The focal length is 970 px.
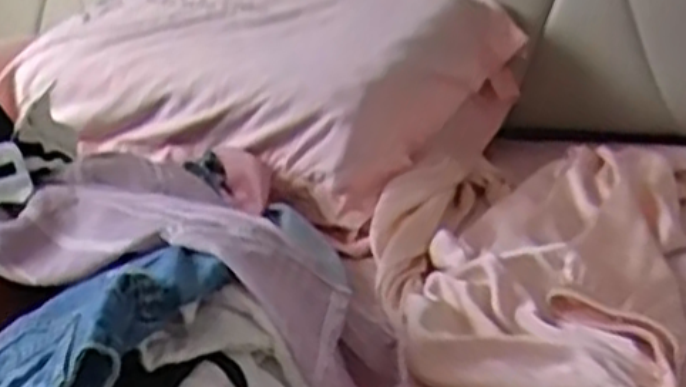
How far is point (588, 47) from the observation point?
1636 mm

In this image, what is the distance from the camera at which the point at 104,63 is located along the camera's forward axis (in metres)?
1.40

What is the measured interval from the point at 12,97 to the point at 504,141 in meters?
0.74

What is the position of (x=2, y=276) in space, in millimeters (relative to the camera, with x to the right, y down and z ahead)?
(-277, 68, 793)

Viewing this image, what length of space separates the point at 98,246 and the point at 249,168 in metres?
0.39

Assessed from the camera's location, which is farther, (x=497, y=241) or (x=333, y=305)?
(x=497, y=241)

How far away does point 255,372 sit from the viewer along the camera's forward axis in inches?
23.39

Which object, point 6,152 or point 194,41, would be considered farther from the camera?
point 194,41

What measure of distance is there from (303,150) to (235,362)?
61.8 cm

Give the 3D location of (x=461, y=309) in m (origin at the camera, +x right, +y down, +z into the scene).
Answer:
(0.105, 0.102, 0.859)

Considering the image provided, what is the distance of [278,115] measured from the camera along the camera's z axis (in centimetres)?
121.6

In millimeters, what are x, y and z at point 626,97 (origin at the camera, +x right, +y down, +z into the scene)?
(418, -141, 1423)

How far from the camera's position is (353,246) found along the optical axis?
3.497 feet

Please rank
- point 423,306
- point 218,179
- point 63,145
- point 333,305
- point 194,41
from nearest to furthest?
point 333,305 < point 423,306 < point 63,145 < point 218,179 < point 194,41

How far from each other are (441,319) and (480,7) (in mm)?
705

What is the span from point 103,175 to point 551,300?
429 mm

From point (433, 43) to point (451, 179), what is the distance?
184mm

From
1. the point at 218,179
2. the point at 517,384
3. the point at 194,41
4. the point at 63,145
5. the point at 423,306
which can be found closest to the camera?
the point at 517,384

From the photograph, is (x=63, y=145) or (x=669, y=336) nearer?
(x=669, y=336)

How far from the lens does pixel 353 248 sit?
1065 mm

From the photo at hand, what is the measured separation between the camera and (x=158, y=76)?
4.396 ft

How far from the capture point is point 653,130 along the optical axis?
145.9 cm

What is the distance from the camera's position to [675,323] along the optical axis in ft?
2.76
